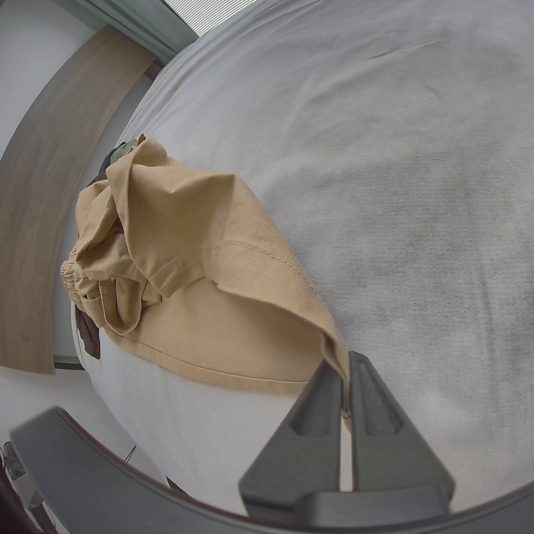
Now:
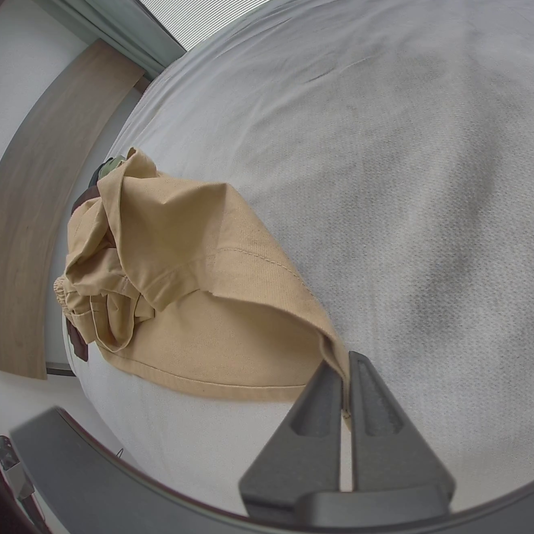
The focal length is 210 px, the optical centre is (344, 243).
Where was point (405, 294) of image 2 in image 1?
[521, 291]
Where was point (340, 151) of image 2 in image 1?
[431, 134]
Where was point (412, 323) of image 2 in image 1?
[527, 320]
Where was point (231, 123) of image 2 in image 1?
[277, 98]
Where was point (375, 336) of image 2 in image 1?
[491, 337]
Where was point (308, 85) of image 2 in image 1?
[372, 62]
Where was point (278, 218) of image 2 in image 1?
[363, 205]
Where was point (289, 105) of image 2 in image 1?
[352, 81]
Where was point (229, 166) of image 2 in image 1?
[282, 144]
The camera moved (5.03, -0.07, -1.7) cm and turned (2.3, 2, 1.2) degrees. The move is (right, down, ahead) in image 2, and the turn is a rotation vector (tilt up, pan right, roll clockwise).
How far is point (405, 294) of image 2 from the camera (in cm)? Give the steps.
Match in image 1: (521, 291)
Lens distortion: too large to triangulate
Estimated depth ≈ 9.7 cm
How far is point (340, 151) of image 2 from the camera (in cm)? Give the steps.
Match in image 1: (431, 134)
Lens distortion: too large to triangulate
Estimated depth ≈ 13.5 cm
